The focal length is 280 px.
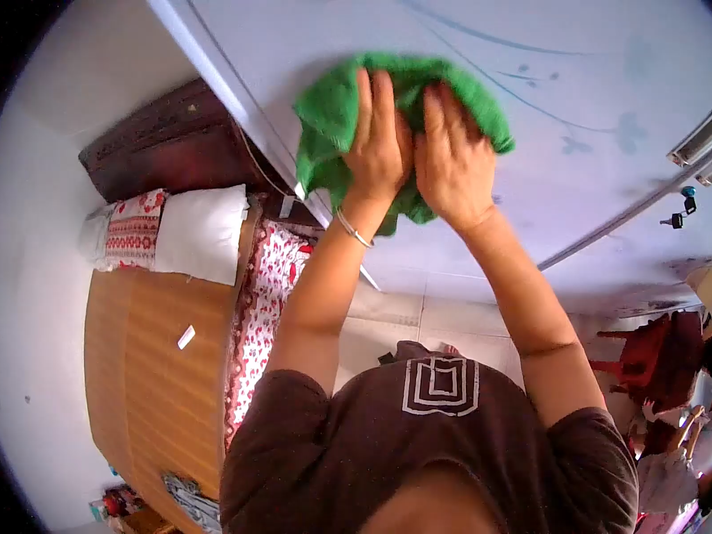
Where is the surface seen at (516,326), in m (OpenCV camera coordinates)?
(0.188, 0.069, 0.276)

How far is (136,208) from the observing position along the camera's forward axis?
1.288 meters

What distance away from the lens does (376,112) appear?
0.675 ft

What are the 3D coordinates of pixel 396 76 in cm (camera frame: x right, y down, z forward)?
(2.7, -14.9, 17.5)

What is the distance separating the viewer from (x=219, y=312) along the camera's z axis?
112.3 cm

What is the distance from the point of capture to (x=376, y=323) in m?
1.522

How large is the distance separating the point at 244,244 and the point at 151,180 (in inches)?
35.30

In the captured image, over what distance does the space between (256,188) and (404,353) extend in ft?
3.260

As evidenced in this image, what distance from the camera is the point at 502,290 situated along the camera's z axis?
27.5 centimetres

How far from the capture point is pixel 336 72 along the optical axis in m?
0.156

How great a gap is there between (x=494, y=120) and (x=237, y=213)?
45.28 inches

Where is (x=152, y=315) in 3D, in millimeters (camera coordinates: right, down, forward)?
(-1195, 255, 1253)

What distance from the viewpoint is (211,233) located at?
115.5 centimetres

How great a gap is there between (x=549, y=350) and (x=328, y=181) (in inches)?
13.76

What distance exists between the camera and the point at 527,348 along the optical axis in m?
0.280

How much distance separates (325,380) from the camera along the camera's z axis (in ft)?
1.061
